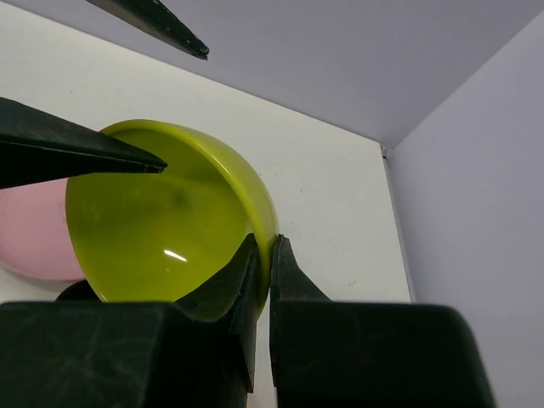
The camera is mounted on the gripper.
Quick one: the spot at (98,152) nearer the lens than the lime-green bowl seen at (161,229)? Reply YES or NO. YES
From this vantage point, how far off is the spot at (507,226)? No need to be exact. 50 centimetres
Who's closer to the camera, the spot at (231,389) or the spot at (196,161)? the spot at (231,389)
